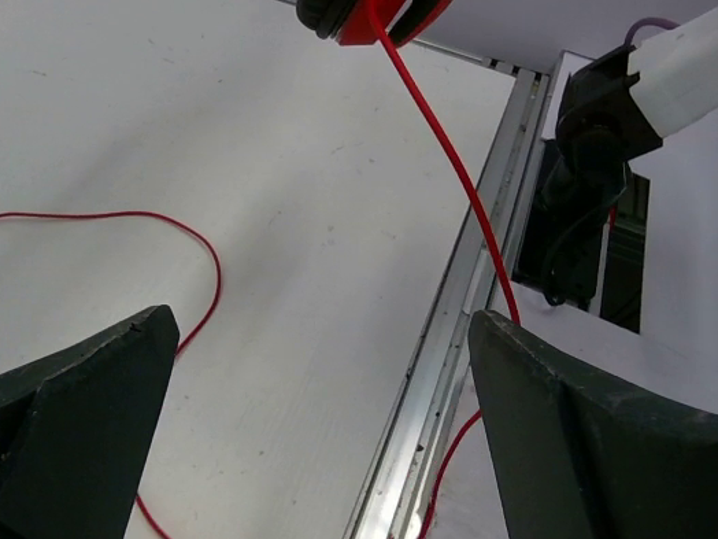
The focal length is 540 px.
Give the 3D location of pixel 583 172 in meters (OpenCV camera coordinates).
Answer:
(0.183, -0.080, 0.444)

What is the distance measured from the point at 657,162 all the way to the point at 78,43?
66.4 centimetres

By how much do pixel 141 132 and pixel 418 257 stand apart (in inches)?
11.73

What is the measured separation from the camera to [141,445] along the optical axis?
12.6 cm

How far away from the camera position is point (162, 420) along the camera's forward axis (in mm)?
360

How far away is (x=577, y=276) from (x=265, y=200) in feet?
0.942

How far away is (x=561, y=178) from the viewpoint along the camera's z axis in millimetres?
484

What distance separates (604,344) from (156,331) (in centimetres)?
40.5

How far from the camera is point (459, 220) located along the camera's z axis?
1.667 feet

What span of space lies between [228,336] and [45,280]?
0.152 metres

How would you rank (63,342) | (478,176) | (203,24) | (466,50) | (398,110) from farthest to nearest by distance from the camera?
(466,50) → (203,24) → (398,110) → (478,176) → (63,342)

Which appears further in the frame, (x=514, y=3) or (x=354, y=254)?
(x=514, y=3)

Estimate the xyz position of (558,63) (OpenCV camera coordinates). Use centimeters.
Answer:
(25.9, -26.7, 69.9)

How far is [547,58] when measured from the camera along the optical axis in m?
0.712

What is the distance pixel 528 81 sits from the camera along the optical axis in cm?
69.1

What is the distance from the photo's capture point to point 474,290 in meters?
0.472

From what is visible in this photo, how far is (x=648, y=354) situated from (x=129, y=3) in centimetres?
69.1

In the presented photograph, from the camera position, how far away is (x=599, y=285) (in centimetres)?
48.9

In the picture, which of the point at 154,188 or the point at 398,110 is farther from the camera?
the point at 398,110

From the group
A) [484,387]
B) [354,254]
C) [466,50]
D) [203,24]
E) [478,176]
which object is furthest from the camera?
[466,50]

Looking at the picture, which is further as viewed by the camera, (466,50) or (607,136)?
(466,50)

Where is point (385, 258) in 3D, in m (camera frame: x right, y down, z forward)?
(0.023, -0.010, 0.470)

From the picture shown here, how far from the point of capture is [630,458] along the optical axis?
0.223 ft
